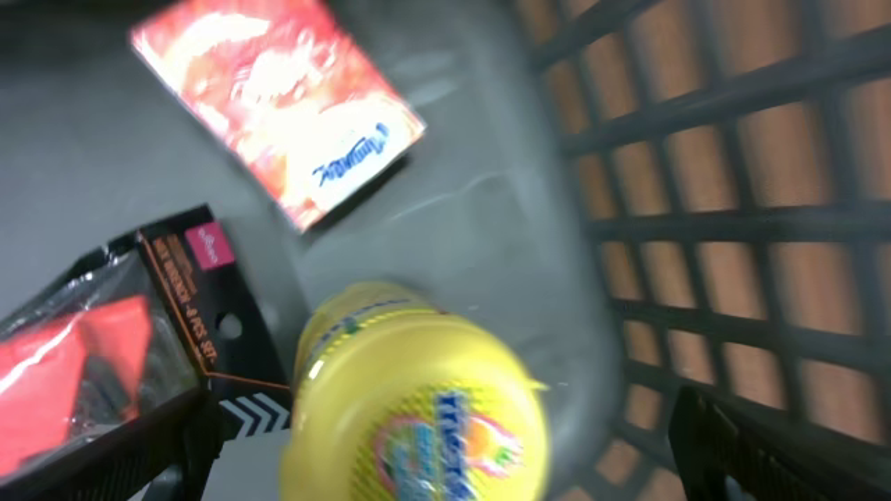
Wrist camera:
- lateral move to align with the yellow can: left 0.4 cm
- gripper tip distance to the colourful label @ (440,450): 0.9 cm
- the yellow can distance from lens: 8.6 cm
